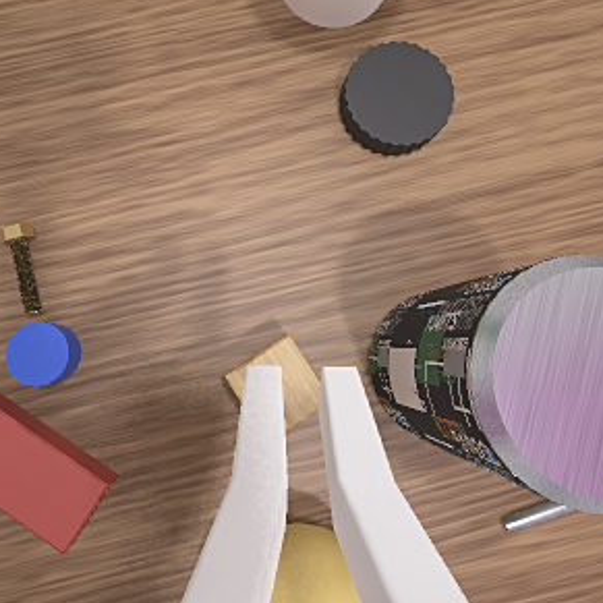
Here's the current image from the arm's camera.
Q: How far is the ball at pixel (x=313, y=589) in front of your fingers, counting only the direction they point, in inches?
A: 1.2 in
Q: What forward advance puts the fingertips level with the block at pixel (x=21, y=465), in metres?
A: 0.076 m
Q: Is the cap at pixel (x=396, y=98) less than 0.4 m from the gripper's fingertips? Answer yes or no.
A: Yes
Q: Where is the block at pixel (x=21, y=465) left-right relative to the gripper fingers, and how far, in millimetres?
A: Left: 100 mm
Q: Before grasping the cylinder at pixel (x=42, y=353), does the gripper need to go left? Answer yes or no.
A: Yes
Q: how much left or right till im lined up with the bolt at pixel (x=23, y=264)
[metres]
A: Left: 0.110 m
